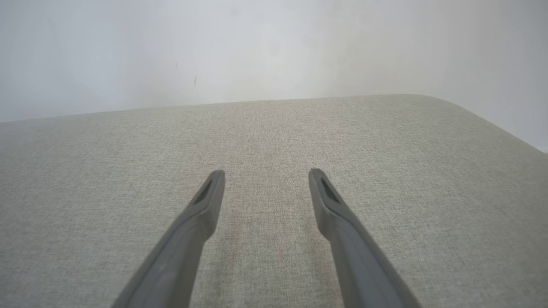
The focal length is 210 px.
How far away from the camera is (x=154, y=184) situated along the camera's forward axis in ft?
0.573

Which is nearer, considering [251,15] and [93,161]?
[93,161]

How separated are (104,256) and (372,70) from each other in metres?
0.556

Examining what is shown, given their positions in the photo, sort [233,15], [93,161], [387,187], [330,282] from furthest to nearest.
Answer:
[233,15]
[93,161]
[387,187]
[330,282]

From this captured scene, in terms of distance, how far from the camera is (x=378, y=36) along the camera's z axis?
1.427 feet

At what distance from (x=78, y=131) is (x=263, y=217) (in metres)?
0.280

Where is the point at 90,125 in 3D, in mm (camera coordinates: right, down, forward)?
(-245, -60, 271)

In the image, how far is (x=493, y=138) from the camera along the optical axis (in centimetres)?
23.2

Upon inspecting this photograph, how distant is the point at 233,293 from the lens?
0.369ft

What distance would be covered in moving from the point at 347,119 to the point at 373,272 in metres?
0.232

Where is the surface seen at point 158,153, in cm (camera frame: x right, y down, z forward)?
(-11.7, -1.8, 21.0)

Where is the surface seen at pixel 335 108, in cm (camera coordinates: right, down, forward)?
(8.6, -8.7, 29.5)

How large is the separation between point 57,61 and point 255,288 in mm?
641

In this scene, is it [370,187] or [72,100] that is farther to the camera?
[72,100]

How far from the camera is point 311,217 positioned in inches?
5.77

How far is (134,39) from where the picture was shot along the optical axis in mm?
421

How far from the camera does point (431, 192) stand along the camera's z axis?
0.163 m

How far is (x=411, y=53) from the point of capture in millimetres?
455

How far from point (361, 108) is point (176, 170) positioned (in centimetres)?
25.2

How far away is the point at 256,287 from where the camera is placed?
0.375 feet

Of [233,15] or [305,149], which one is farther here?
[233,15]

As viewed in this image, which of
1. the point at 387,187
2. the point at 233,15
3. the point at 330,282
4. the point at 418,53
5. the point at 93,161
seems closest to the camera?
the point at 330,282

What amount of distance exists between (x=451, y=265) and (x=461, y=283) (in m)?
0.010
